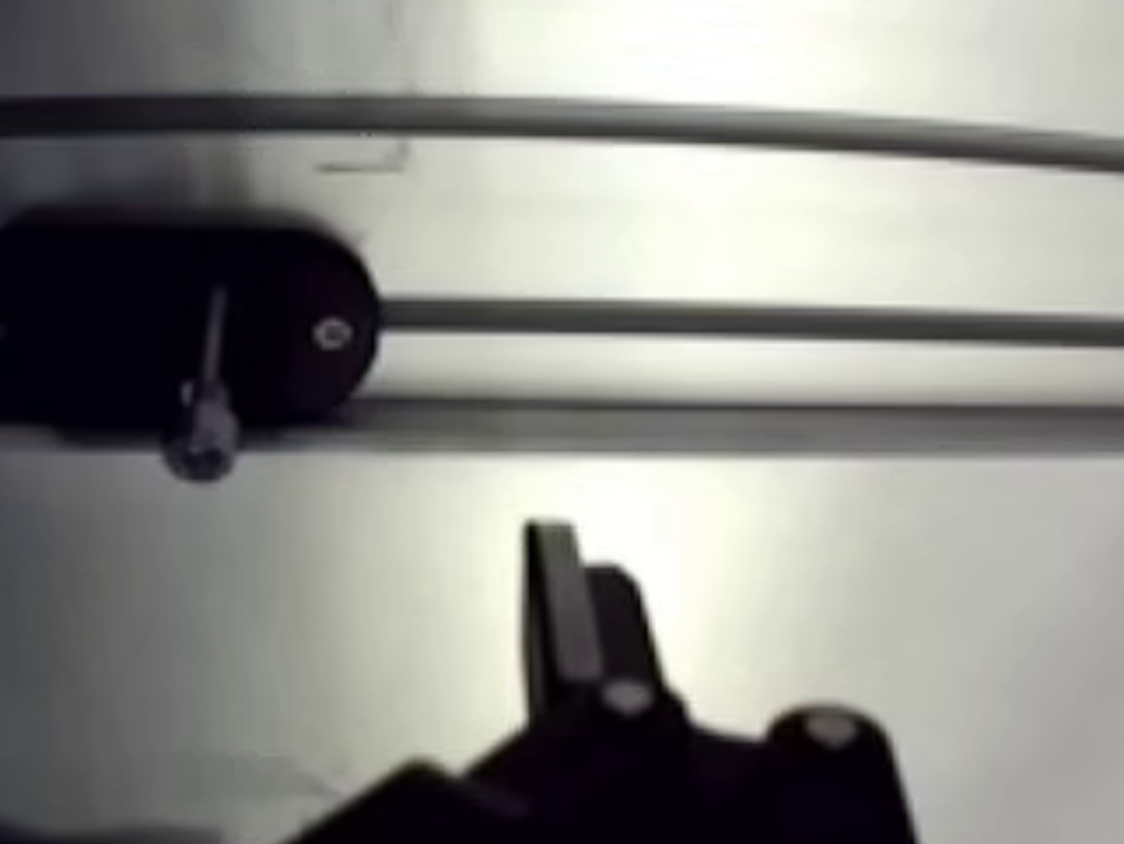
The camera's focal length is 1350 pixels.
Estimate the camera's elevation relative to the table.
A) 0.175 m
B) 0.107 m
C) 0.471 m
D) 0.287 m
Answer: D)
